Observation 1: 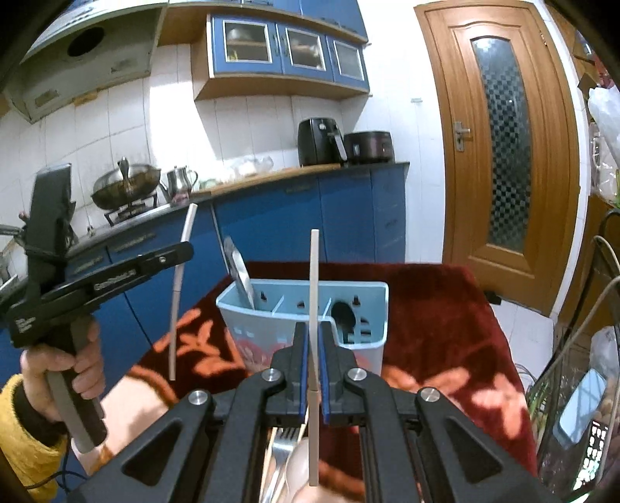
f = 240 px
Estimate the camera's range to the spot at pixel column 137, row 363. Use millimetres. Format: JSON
{"result_mm": 311}

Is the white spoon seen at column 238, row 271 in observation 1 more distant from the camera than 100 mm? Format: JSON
{"result": true}

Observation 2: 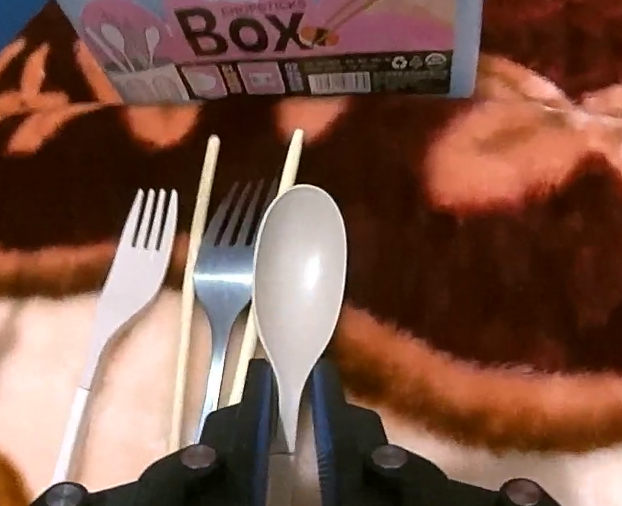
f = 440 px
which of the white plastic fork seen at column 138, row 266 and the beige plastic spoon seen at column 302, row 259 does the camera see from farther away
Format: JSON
{"result": "white plastic fork"}

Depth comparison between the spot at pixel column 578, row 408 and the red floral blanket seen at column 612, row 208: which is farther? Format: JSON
{"result": "red floral blanket seen at column 612, row 208"}

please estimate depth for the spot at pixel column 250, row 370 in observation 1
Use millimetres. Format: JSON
{"result_mm": 296}

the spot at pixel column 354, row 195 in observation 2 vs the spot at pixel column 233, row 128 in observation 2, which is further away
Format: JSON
{"result": "spot at pixel column 233, row 128 in observation 2"}

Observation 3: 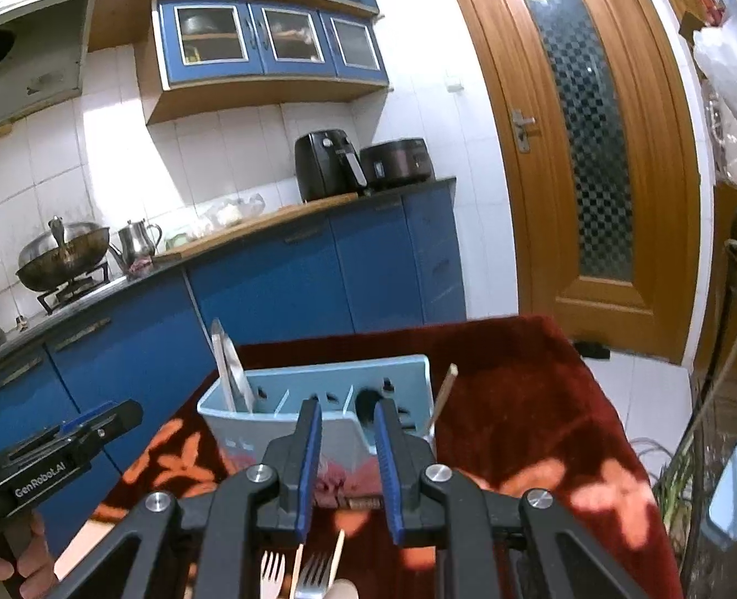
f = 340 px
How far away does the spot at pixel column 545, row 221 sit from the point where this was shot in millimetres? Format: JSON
{"result_mm": 1273}

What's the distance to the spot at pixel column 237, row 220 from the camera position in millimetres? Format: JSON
{"result_mm": 985}

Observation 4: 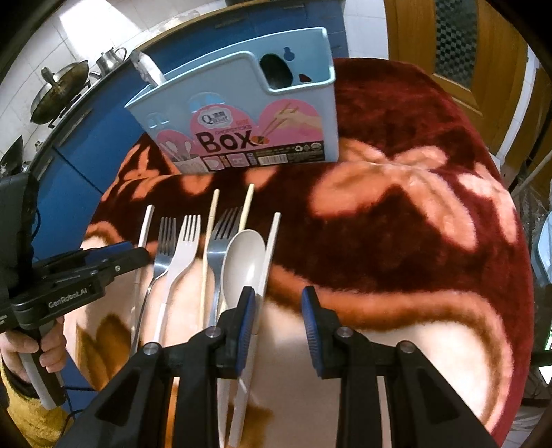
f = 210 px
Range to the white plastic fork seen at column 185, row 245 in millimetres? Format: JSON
{"result_mm": 170}

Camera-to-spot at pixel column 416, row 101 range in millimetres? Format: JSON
{"result_mm": 182}

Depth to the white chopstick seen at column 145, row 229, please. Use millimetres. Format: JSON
{"result_mm": 190}

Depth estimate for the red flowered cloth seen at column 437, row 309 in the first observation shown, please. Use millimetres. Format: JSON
{"result_mm": 347}

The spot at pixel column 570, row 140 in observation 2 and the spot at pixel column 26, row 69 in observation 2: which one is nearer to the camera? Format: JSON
{"result": "spot at pixel column 570, row 140 in observation 2"}

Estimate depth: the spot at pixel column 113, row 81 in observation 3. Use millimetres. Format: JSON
{"result_mm": 803}

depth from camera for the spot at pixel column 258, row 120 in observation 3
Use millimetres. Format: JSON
{"result_mm": 1293}

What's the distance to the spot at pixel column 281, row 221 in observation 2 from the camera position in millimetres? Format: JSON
{"result_mm": 133}

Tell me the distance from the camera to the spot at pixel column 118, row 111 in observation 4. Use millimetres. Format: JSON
{"result_mm": 432}

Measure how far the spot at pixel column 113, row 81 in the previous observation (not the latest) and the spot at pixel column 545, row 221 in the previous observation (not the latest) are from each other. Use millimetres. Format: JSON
{"result_mm": 1830}

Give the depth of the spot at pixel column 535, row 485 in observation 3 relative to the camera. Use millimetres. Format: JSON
{"result_mm": 239}

